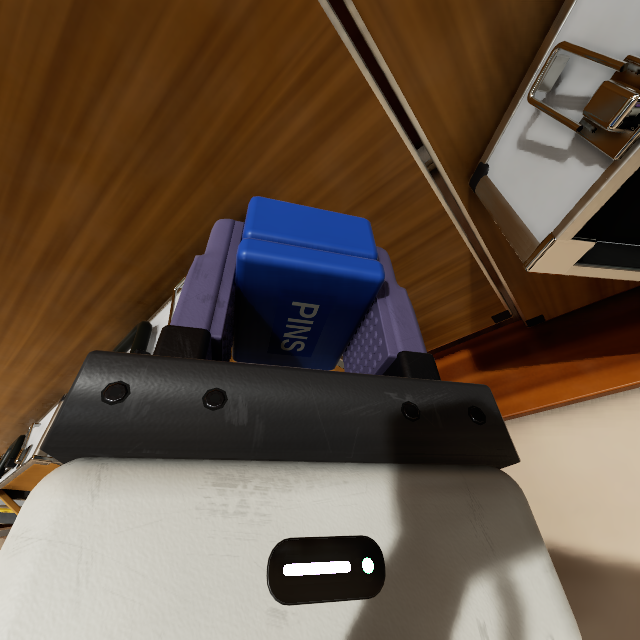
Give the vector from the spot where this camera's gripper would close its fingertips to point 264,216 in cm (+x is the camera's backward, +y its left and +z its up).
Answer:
(3.2, 0.8, 1.2)

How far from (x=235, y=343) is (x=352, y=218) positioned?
2.53 inches

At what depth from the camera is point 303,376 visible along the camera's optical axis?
0.225 feet

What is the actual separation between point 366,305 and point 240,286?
1.63 inches

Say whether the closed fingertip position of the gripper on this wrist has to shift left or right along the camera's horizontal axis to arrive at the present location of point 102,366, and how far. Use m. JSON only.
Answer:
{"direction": "left", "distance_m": 0.033}

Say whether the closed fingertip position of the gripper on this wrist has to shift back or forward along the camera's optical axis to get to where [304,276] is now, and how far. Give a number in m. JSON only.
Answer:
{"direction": "back", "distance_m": 0.039}

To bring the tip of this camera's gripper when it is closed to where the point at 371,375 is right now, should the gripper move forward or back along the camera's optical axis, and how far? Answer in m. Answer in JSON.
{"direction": "back", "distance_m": 0.056}

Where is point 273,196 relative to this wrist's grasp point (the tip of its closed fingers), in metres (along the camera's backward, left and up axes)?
(-0.149, 0.033, 0.092)

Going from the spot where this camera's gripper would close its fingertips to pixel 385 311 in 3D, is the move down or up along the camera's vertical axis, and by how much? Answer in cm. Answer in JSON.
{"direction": "down", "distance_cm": 1.9}

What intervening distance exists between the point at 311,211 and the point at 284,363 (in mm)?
62

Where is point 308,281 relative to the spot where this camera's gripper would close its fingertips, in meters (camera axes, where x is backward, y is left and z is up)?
(0.037, -0.006, -0.010)

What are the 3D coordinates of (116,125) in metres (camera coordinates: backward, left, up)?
(-0.229, 0.154, 0.147)

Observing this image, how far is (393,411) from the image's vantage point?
0.069m

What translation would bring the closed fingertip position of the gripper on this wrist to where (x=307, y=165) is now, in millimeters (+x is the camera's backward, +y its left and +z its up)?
(-128, 1, 110)

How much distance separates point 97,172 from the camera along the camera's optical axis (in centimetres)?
25.5

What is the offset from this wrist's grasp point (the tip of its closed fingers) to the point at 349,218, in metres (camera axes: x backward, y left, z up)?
(0.021, -0.020, 0.015)

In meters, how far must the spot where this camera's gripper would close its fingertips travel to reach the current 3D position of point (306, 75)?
0.168

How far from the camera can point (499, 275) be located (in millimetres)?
369

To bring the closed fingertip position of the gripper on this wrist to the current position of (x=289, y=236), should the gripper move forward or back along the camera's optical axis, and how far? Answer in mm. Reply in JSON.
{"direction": "back", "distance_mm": 35}

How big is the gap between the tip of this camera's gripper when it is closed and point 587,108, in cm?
17.2
